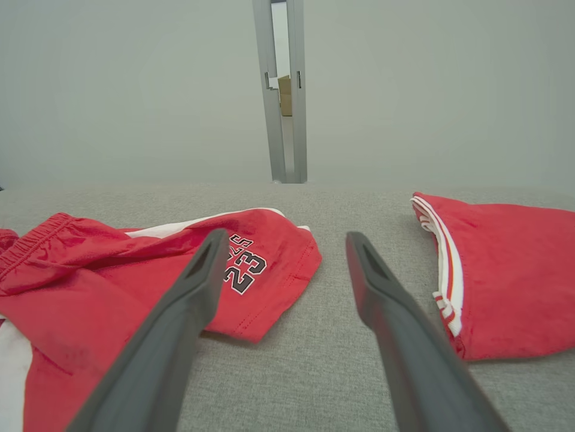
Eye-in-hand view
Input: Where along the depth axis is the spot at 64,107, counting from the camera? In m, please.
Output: 0.771 m
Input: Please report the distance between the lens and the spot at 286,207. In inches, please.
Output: 15.2 in
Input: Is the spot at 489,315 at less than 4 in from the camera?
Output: no
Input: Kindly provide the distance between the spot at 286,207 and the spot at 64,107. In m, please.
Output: 0.777 m
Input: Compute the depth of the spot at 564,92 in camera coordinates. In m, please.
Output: 0.590 m
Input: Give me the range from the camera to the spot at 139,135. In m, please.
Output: 0.780 m
